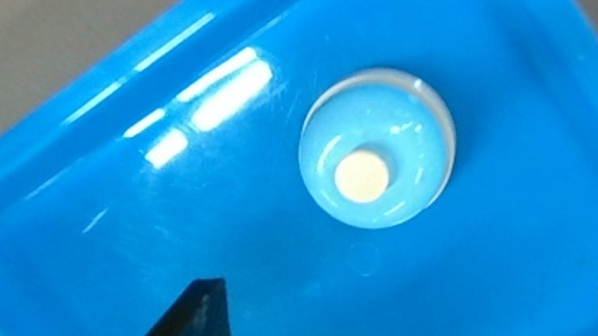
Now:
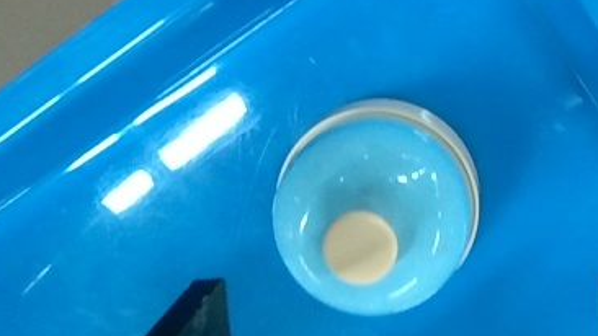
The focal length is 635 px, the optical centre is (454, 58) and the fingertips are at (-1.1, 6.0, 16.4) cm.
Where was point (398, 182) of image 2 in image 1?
[391, 132]
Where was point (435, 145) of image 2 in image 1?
[420, 105]
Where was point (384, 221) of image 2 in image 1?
[380, 158]
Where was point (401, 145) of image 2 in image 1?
[394, 105]
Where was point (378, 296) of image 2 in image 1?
[376, 213]
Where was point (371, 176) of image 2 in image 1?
[371, 127]
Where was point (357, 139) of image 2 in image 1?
[361, 100]
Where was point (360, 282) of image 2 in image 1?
[362, 202]
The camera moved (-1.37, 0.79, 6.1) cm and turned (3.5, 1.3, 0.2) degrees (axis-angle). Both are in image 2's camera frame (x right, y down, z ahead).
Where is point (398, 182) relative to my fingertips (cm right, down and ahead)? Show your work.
Same point in image 1: (391, 132)
Lens distortion: small
Without the rotation = (391, 132) rotated by (-3.5, -1.3, -0.2) degrees = (376, 172)
Disparity in x = 376 - 398 = -22 px
Pixels from centre = 376 - 454 = -78 px
Depth = (focal length * move right - pixels from centre * move ahead) / disparity = (635 * (-1.37) - (-78) * 6.1) / (-22) = (-869.95 - (-475.8)) / (-22) = -394.15 / (-22) = 17.9 cm
Right of the camera = (x - centre x) * depth / focal length = (398 - 454) * 17.9 / 635 = -1.6 cm
Down from the camera = (y - centre y) * depth / focal length = (182 - 58) * 17.9 / 635 = 3.5 cm
From the fingertips = (right, down, depth) - fingertips = (-1.6, 3.5, 17.9) - (-1.1, 6.0, 16.4) = (-0.5, -2.5, 1.5) cm
Between the fingers? no
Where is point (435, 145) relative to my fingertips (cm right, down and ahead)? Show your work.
Same point in image 1: (420, 105)
Lens distortion: small
Without the rotation = (420, 105) rotated by (-3.5, -1.3, -0.2) degrees = (405, 144)
Disparity in x = 405 - 435 = -30 px
Pixels from centre = 405 - 454 = -49 px
Depth = (focal length * move right - pixels from centre * move ahead) / disparity = (635 * (-1.37) - (-49) * 6.1) / (-30) = (-869.95 - (-298.9)) / (-30) = -571.05 / (-30) = 19.0 cm
Right of the camera = (x - centre x) * depth / focal length = (435 - 454) * 19.0 / 635 = -0.6 cm
Down from the camera = (y - centre y) * depth / focal length = (145 - 58) * 19.0 / 635 = 2.6 cm
From the fingertips = (right, down, depth) - fingertips = (-0.6, 2.6, 19.0) - (-1.1, 6.0, 16.4) = (0.5, -3.4, 2.6) cm
Between the fingers? no
